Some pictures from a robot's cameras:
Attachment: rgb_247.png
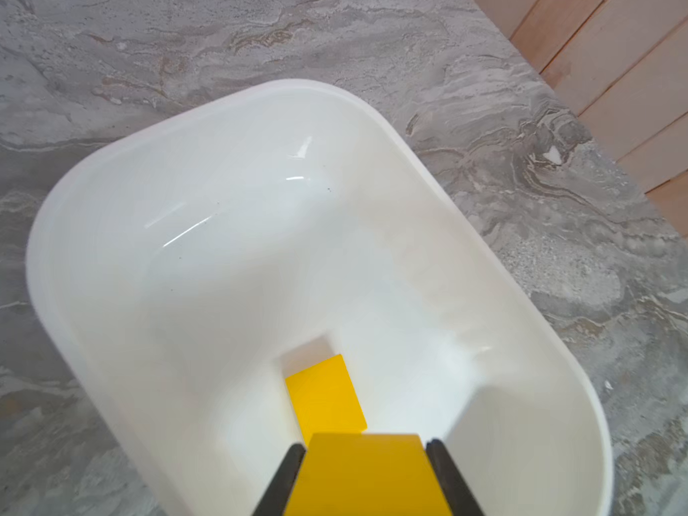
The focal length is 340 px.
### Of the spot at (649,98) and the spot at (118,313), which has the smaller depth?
the spot at (118,313)

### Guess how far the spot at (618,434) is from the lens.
around 22.8 cm

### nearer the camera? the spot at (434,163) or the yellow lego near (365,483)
the yellow lego near (365,483)

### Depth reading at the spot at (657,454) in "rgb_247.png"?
around 23.0 cm

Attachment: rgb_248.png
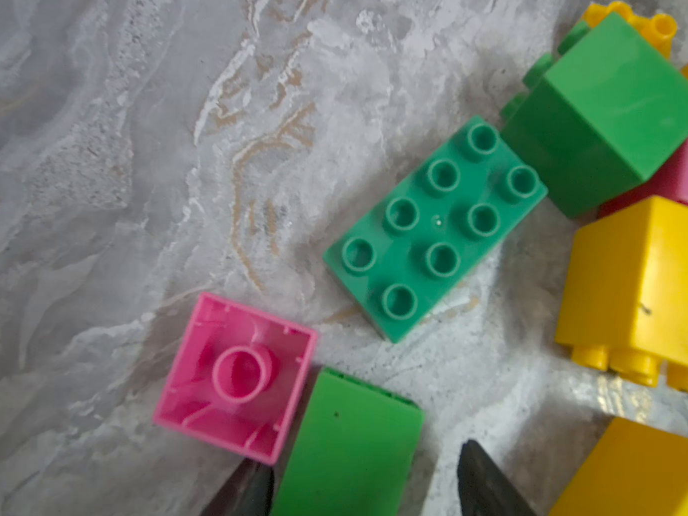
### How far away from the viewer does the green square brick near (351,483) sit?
around 8.4 cm

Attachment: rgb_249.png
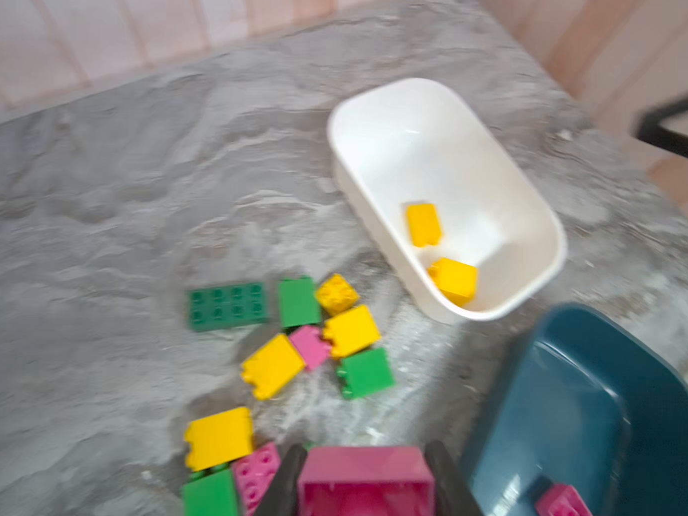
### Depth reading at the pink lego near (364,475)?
around 7.6 cm

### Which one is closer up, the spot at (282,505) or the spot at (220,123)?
the spot at (282,505)

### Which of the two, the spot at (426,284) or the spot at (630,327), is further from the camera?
the spot at (630,327)

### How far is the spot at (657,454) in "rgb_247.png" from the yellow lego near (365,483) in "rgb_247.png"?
around 29.4 cm

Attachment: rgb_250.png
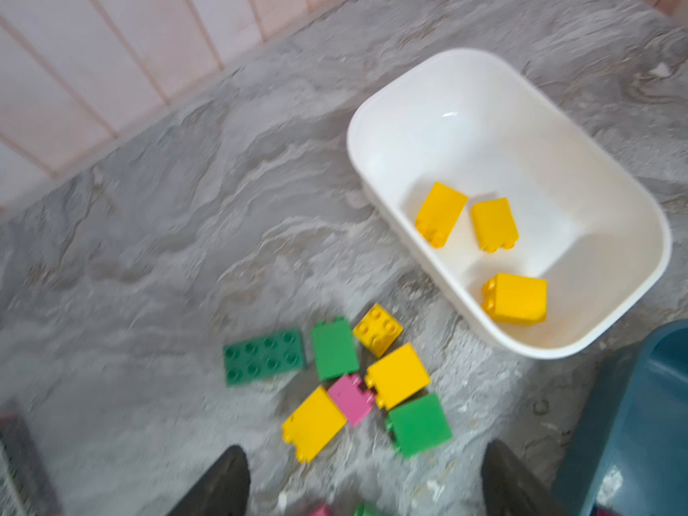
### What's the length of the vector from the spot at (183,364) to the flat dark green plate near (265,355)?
around 8.1 cm

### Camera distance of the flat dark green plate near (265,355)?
around 27.7 cm

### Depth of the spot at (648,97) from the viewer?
around 34.6 cm

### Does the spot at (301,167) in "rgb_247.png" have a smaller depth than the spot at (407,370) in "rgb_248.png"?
no

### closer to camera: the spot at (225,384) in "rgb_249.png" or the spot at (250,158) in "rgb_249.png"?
the spot at (225,384) in "rgb_249.png"

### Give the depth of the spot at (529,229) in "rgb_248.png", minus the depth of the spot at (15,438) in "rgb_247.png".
-4.0 cm

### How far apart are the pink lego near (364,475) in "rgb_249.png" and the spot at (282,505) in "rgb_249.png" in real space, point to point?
around 1.9 cm

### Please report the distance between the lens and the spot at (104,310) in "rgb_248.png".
around 11.2 cm

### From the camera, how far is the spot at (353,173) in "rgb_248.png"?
around 11.9 cm

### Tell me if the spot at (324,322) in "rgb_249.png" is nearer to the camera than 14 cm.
no

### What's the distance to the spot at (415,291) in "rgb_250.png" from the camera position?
around 30.1 cm

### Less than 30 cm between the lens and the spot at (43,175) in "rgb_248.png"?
yes

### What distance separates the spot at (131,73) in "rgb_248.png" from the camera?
around 12.7 cm

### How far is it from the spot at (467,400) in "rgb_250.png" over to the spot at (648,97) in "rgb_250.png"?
around 36.1 cm

